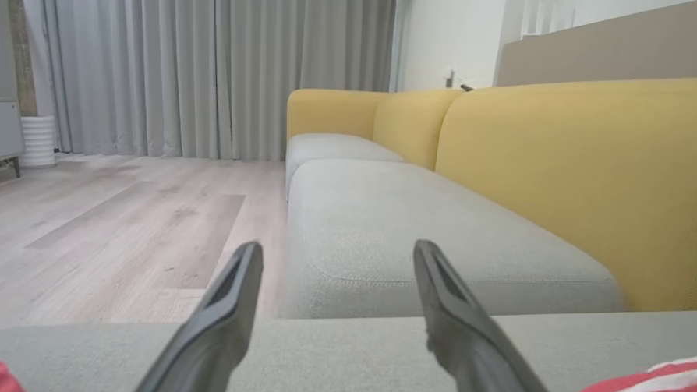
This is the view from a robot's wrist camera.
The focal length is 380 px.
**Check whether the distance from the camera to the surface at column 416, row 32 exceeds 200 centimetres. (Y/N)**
Y

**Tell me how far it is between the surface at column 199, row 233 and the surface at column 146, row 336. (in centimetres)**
134.0

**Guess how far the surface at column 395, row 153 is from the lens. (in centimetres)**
213.2

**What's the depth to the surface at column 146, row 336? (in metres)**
0.333

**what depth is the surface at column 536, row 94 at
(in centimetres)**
107.1

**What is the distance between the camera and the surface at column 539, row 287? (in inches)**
23.9

